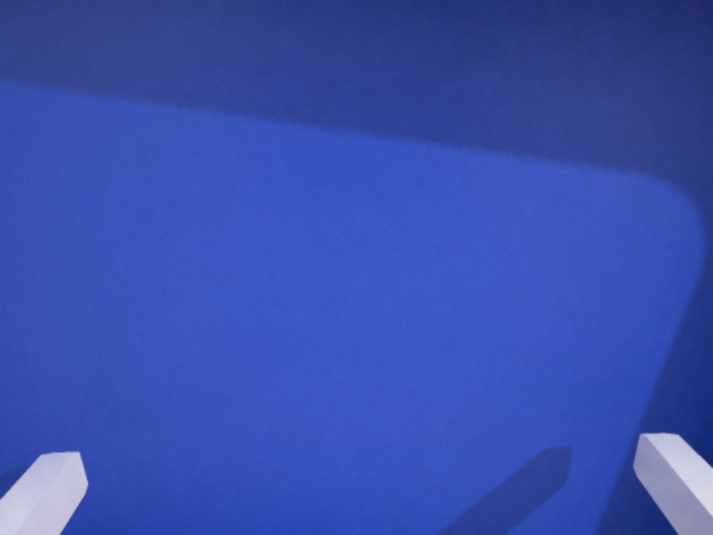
**Question:** the depth at the tray seen at (x=355, y=260)? (Unit: cm)
**Answer:** 9.3 cm.

**Question:** Can you tell how far pixel (x=78, y=62) is from the camera? (Unit: cm)
**Answer:** Its depth is about 8.2 cm.

**Question:** What's the z-distance of pixel (x=478, y=215) from the camera? (Unit: cm)
**Answer:** Roughly 9.0 cm from the viewpoint.

**Question:** At what distance from the camera does pixel (x=617, y=449) appear? (Unit: cm)
**Answer:** 10.8 cm or so.

**Question:** In three-dimensional space, how far apart are the tray seen at (x=355, y=260) and pixel (x=617, y=449)? (Unit: cm)
**Answer:** Close to 7.1 cm.

**Question:** Compute the depth of pixel (x=457, y=394) in camera coordinates. (Unit: cm)
**Answer:** 10.4 cm, roughly.

